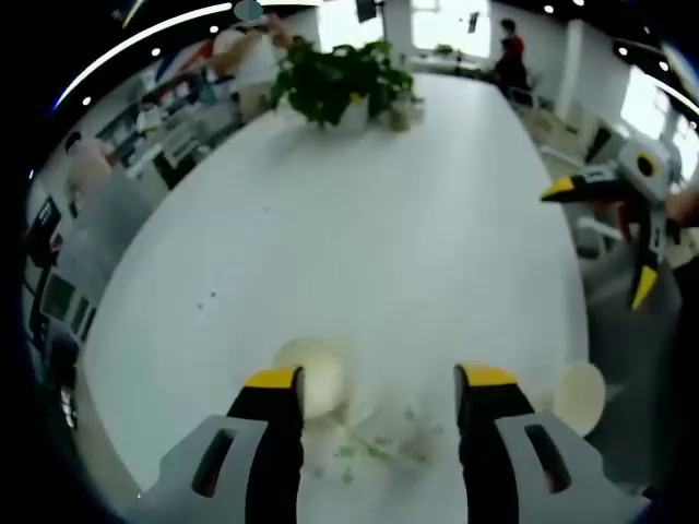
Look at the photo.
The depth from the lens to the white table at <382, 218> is 37.6 centimetres.
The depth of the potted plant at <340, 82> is 41.2 centimetres.
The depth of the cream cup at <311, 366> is 17.6 centimetres.
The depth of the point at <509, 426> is 4.9 centimetres.
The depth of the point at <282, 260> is 34.7 centimetres.
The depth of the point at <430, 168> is 45.5 centimetres.
